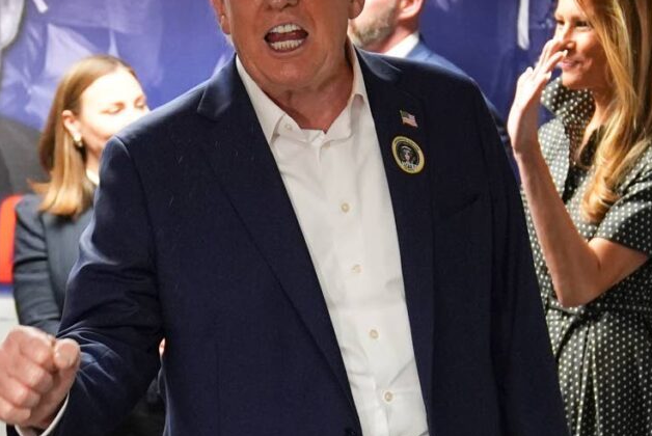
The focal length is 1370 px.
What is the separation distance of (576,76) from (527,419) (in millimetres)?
1364

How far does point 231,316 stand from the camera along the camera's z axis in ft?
6.97

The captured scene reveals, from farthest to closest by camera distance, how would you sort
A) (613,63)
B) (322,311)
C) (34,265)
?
1. (34,265)
2. (613,63)
3. (322,311)

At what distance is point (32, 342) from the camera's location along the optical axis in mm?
1822

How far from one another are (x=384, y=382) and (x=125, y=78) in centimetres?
243

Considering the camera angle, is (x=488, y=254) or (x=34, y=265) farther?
(x=34, y=265)

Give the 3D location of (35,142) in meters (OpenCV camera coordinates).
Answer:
(-1.00, -0.26, 4.67)

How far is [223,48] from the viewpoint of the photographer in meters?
4.76

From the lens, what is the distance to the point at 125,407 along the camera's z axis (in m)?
2.13

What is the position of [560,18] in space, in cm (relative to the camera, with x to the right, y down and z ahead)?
(59, -51, 349)

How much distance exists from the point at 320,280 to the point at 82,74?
2.37m

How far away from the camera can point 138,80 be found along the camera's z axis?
4.69m

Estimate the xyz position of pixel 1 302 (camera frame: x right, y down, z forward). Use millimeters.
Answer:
(-1110, 290, 4656)

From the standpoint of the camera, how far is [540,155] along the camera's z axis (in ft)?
10.3

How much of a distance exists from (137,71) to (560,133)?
173 cm

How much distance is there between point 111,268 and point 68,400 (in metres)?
0.24

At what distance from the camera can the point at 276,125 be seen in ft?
7.43

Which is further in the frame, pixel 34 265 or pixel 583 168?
pixel 34 265

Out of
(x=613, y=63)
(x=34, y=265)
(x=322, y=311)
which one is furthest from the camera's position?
(x=34, y=265)

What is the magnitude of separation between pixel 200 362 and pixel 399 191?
42 centimetres

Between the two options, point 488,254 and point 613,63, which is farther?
point 613,63

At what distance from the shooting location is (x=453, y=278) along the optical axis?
2.20 m

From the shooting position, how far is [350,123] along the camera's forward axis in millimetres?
2297
